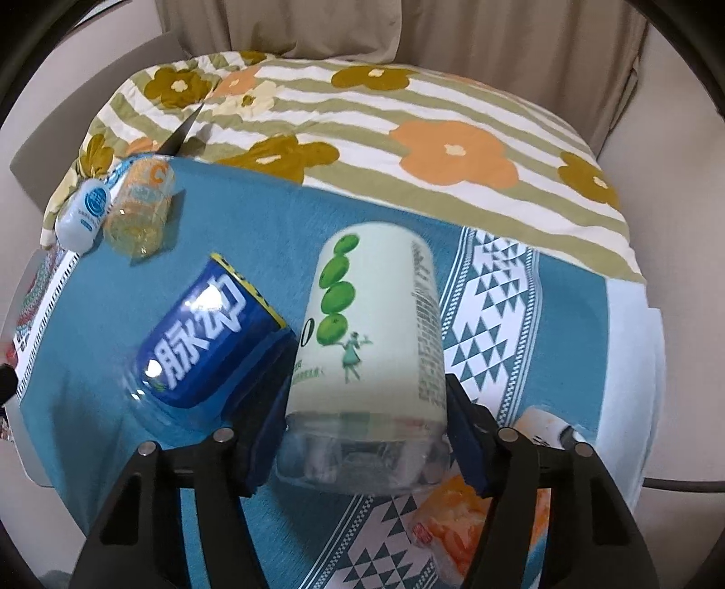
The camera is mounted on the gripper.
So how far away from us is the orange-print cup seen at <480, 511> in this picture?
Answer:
Roughly 7.9 centimeters.
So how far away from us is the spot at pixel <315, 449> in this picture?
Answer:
Roughly 7.7 centimeters.
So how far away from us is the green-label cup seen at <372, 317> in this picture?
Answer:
Roughly 9.3 centimeters.
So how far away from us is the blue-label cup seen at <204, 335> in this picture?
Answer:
Roughly 10.3 centimeters.
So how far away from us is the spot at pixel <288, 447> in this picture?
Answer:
Roughly 8.2 centimeters.
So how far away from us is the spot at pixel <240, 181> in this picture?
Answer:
Roughly 22.6 centimeters.
